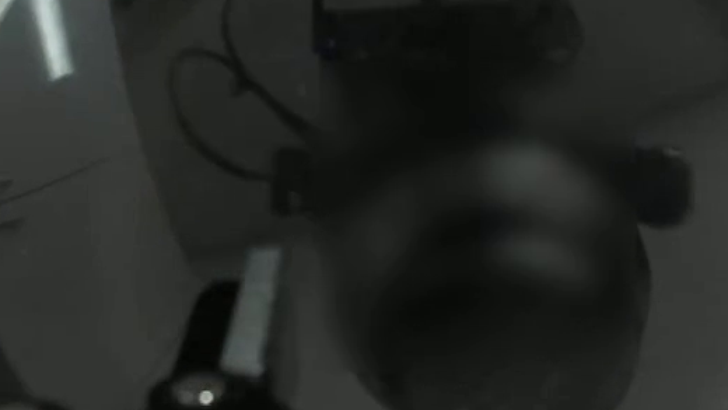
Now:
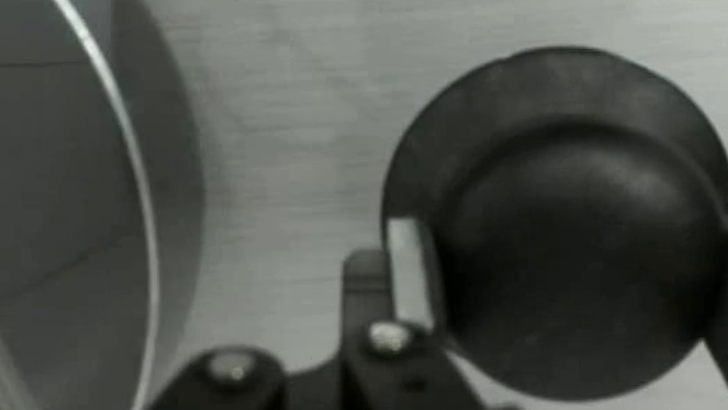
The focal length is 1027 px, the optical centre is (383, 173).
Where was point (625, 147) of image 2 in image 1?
moved
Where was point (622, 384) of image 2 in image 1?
moved
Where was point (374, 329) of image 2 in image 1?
on the gripper
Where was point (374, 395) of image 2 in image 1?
on the gripper
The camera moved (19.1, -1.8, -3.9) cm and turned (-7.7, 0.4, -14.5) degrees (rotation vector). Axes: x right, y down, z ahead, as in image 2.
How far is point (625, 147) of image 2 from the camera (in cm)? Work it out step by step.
Match in image 1: it moved, so can't triangulate
Estimated depth ≈ 15.7 cm
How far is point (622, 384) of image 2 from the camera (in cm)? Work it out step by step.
Match in image 1: it moved, so can't triangulate
Estimated depth ≈ 16.0 cm
